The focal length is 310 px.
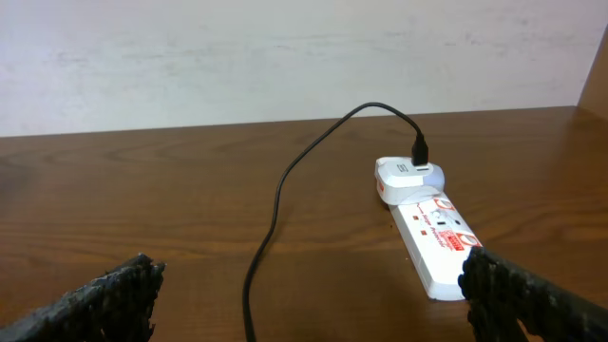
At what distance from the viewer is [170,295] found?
0.282m

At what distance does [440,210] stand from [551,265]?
10.7 centimetres

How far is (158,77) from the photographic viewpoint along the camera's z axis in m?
0.565

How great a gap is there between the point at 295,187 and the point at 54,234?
0.297 meters

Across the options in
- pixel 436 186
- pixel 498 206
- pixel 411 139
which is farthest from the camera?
pixel 411 139

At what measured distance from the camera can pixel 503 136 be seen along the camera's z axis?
1.677 feet

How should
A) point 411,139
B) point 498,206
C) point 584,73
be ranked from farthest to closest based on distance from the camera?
point 584,73
point 411,139
point 498,206

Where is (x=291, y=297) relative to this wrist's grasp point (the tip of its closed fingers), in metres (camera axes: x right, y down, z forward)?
(-0.009, 0.079, 0.179)

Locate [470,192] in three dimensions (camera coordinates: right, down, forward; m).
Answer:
(0.214, 0.029, 0.387)

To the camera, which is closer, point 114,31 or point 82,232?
point 82,232

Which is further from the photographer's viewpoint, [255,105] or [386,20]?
[255,105]

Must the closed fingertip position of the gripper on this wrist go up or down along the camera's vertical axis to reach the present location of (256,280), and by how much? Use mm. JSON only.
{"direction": "down", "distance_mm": 71}

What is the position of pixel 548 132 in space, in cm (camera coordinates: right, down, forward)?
(41.5, -6.2, 51.2)

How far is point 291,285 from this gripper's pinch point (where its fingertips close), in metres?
0.203

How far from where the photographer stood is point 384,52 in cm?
55.4

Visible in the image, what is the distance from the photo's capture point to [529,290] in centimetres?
6.8

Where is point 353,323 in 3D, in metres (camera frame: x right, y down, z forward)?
(0.043, 0.125, 0.249)

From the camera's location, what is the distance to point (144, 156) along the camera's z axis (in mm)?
523

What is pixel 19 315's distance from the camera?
0.901 ft

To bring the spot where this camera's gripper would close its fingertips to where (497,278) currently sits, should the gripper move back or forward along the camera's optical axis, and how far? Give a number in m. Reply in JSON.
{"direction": "back", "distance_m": 0.018}

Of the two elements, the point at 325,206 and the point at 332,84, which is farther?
the point at 332,84

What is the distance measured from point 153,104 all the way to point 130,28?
0.134 meters

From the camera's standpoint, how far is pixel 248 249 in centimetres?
32.7

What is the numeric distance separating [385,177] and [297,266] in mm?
131

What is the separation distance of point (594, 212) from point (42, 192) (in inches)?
28.14

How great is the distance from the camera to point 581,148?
0.464 meters

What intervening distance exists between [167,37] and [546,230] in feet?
1.999
